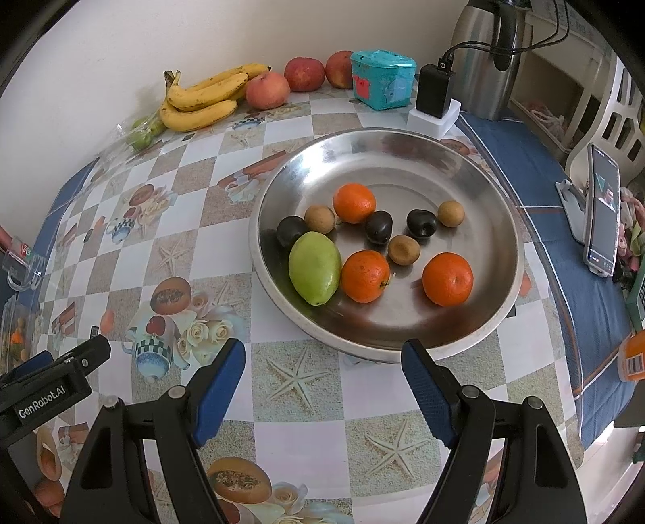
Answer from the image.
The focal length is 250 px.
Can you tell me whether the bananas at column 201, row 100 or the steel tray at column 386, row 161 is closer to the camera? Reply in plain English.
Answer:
The steel tray is the nearer one.
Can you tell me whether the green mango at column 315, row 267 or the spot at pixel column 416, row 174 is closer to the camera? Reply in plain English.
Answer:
The green mango at column 315, row 267 is the nearer one.
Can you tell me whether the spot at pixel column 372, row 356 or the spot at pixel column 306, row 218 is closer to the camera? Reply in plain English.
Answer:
The spot at pixel column 372, row 356 is the nearer one.
